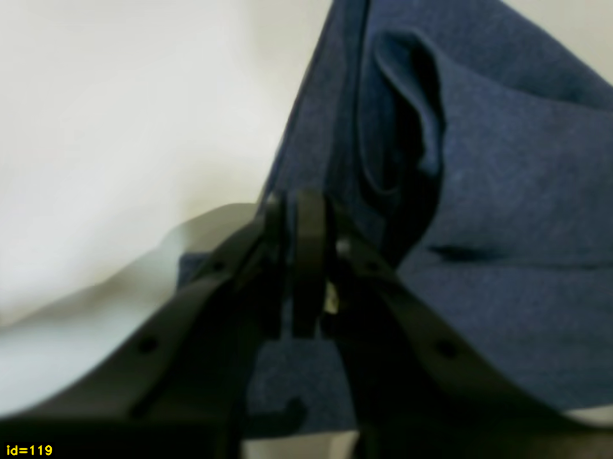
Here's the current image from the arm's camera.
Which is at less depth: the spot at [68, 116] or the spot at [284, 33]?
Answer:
the spot at [68, 116]
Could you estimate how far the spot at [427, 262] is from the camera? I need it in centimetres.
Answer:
15.9cm
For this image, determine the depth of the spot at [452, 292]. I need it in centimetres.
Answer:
16.9cm
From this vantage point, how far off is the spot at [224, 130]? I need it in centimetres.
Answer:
13.3cm
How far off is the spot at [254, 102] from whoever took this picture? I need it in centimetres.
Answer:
13.6cm
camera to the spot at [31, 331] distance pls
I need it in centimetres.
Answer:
11.4cm
